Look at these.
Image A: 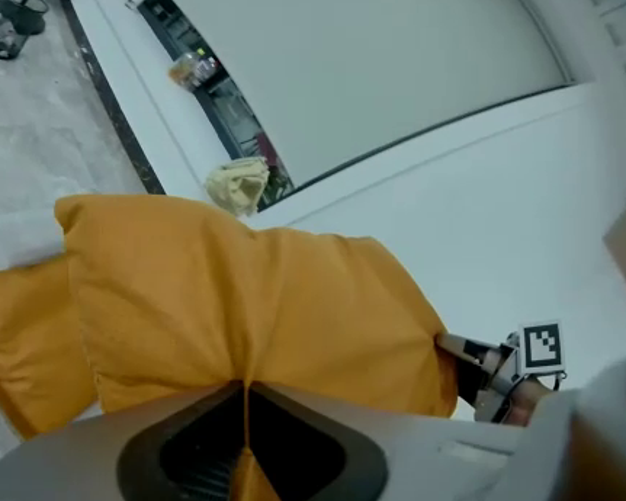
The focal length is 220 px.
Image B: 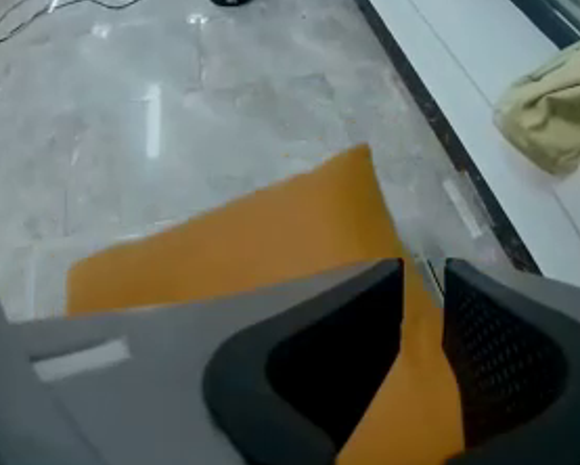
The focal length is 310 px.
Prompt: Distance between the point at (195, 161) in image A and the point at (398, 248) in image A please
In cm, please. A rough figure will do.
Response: 94 cm

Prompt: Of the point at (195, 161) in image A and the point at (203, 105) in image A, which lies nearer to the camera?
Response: the point at (195, 161) in image A

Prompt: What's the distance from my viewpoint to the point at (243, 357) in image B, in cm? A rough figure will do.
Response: 7 cm

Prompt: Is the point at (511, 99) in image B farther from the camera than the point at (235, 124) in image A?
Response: no

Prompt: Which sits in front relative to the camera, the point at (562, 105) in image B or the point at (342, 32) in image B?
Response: the point at (562, 105) in image B

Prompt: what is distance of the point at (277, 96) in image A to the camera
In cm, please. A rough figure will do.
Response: 95 cm

